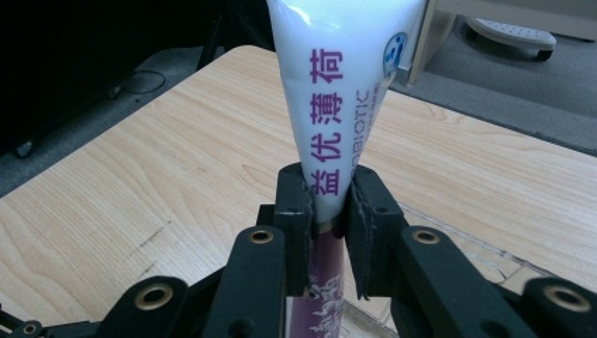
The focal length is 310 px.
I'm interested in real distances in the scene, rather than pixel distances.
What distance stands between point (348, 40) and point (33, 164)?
1497mm

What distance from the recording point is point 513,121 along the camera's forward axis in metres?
1.178

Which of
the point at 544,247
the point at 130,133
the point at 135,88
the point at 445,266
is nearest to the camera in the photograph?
the point at 445,266

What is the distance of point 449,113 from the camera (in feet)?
1.064

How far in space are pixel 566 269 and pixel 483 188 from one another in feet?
0.256

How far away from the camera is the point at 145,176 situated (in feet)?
0.928

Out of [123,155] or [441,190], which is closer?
[441,190]

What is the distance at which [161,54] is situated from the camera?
1.644 metres

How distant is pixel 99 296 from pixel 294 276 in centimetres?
20.1

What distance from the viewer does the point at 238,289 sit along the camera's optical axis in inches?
2.22

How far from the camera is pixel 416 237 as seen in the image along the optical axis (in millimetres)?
71

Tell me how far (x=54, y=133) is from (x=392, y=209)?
5.224 feet

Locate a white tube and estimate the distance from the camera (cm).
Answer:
(345, 78), 7.3 cm

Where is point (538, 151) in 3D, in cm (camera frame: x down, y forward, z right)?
(-1.7, 28.6, 22.8)

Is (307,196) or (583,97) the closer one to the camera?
(307,196)

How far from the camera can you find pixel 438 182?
26.6cm

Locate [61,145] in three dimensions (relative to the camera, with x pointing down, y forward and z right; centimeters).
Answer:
(-9.7, 122.1, -95.1)

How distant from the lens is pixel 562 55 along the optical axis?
4.800ft
